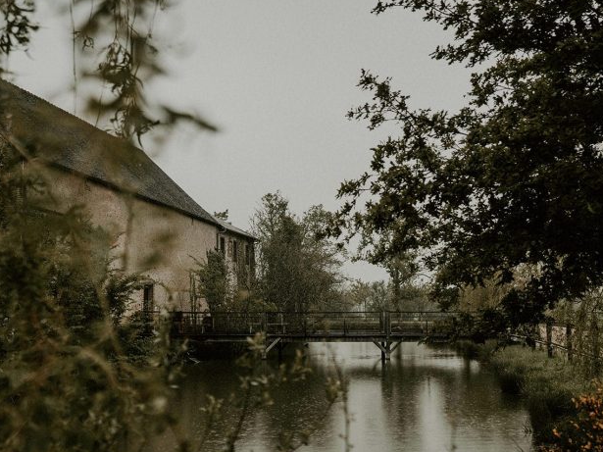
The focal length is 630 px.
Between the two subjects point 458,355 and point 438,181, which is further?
point 458,355

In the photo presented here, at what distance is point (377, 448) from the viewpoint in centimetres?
1138

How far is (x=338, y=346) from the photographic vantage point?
122ft

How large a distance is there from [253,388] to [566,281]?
555 centimetres

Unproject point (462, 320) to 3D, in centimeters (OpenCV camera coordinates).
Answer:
(197, 116, 771)

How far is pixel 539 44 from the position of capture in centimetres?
737

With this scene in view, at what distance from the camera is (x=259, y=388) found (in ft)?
7.27

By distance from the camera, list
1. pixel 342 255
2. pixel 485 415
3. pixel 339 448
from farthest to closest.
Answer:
pixel 342 255 > pixel 485 415 > pixel 339 448

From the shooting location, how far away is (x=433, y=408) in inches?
600

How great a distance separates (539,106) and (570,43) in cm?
99

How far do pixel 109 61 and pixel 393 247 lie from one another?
6834mm

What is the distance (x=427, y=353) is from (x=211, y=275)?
11533 millimetres

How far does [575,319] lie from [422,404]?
4.82 m

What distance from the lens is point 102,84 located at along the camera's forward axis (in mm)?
1648

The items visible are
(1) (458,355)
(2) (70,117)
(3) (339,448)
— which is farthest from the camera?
(1) (458,355)

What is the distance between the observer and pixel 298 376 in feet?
7.88

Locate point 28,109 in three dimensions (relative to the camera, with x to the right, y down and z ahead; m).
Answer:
(-0.74, -0.32, 1.71)

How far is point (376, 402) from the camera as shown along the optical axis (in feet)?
52.7

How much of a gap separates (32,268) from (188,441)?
0.66m

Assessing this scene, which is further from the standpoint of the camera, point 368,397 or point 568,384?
point 368,397

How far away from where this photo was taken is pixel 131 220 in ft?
5.00

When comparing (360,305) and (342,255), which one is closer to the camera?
(342,255)

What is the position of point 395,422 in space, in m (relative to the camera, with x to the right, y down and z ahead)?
(2.05, 4.27, 13.69)
